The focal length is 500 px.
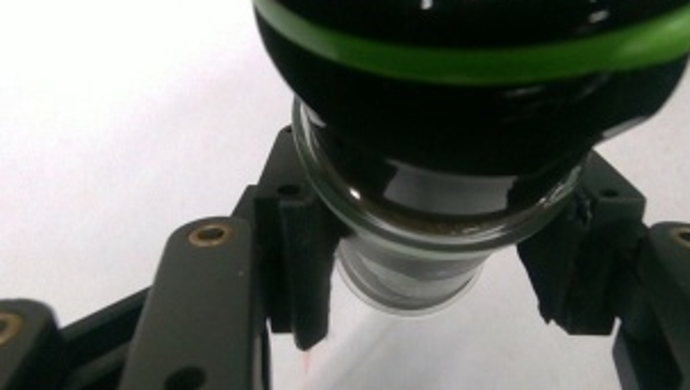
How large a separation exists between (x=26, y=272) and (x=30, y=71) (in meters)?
0.101

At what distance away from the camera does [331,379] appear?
7.41 inches

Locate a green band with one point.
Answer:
(547, 58)

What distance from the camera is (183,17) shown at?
0.871 ft

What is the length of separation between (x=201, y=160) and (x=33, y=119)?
8.1cm

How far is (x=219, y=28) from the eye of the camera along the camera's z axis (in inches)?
10.32

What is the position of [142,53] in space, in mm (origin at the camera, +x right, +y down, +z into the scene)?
(-99, -70, 256)

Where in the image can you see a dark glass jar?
[445,192]

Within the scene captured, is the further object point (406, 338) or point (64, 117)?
point (64, 117)

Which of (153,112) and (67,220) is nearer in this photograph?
(67,220)

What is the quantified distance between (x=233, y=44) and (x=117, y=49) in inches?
2.22

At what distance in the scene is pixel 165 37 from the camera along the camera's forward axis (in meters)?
0.260

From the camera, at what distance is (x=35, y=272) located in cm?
20.9

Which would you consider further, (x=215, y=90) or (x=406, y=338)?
(x=215, y=90)

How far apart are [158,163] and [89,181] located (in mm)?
29

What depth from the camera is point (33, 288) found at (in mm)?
206

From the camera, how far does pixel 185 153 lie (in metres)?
0.232

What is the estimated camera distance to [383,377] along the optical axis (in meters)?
0.188

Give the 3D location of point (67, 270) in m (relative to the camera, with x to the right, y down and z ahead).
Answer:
(-0.111, 0.031, 0.209)
